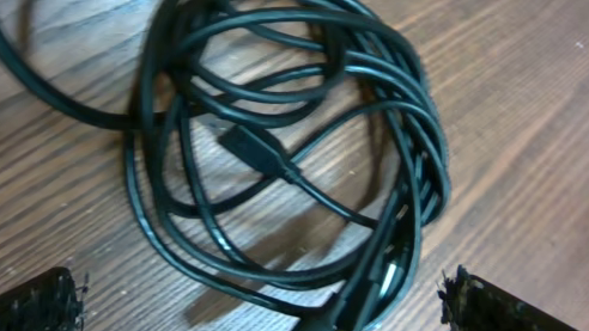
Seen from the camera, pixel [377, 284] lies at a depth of 16 cm.
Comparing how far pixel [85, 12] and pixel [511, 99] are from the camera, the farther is pixel [511, 99].
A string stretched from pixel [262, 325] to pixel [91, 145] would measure 11 cm.
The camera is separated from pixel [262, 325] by 18 cm.
